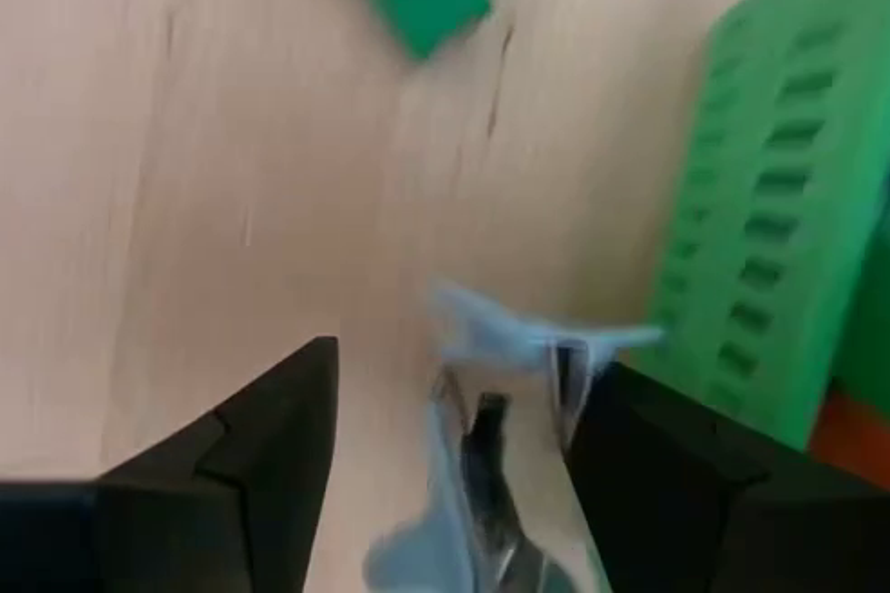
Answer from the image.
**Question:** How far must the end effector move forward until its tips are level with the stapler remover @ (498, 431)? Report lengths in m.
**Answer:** 0.013

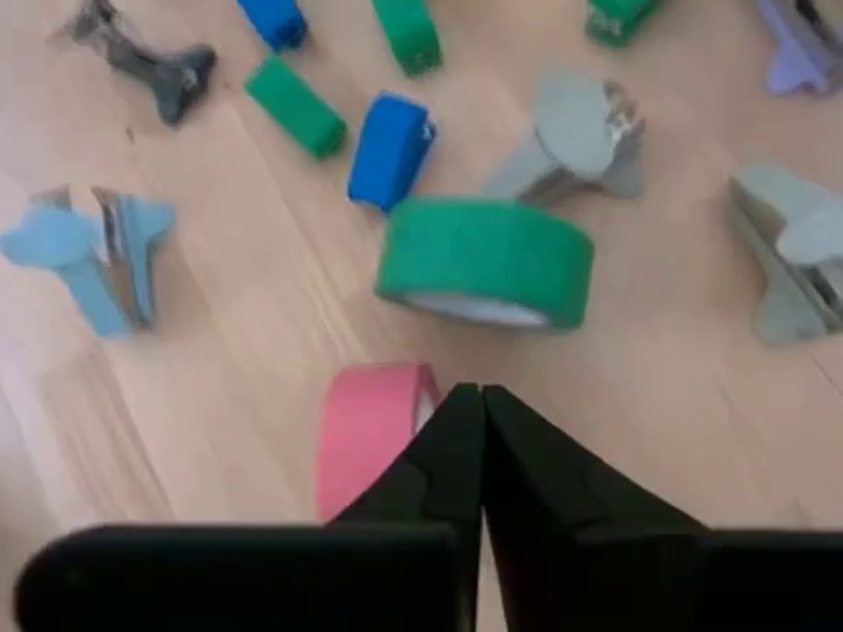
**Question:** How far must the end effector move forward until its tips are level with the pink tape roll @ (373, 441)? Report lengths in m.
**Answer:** 0.025

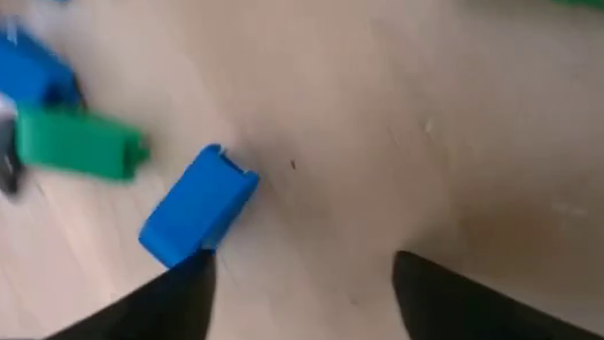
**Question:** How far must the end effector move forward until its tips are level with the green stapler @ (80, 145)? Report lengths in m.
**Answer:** 0.018

